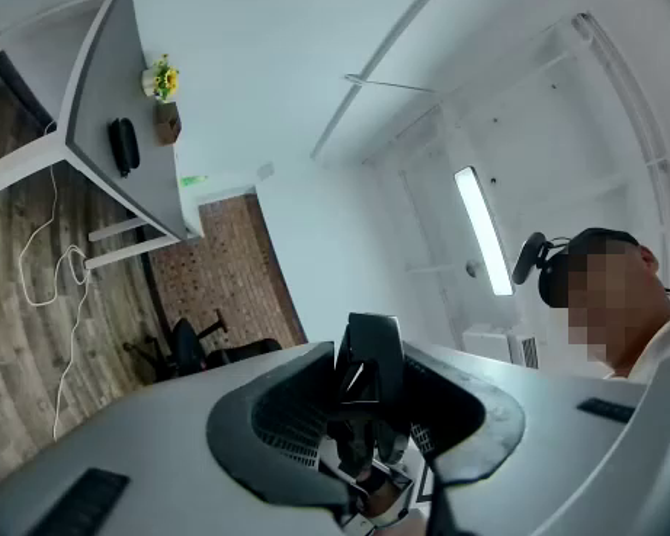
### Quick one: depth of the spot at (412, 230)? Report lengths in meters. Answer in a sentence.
The camera sees the spot at (412, 230) at a depth of 2.72 m.

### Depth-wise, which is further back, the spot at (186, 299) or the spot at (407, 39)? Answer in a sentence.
Measured from the camera, the farther of the spot at (186, 299) and the spot at (407, 39) is the spot at (186, 299).

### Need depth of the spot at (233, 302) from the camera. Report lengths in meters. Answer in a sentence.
Along the camera's viewing axis, the spot at (233, 302) is 2.33 m out.

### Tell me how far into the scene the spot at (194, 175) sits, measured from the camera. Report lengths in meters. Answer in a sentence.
In this image, the depth of the spot at (194, 175) is roughly 1.86 m.

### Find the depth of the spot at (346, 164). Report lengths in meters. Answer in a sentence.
The spot at (346, 164) has a depth from the camera of 2.75 m.

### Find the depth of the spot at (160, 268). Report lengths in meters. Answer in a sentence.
The z-distance from the camera to the spot at (160, 268) is 2.06 m.

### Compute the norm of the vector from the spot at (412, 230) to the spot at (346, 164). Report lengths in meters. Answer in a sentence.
The Euclidean distance from the spot at (412, 230) to the spot at (346, 164) measures 1.25 m.

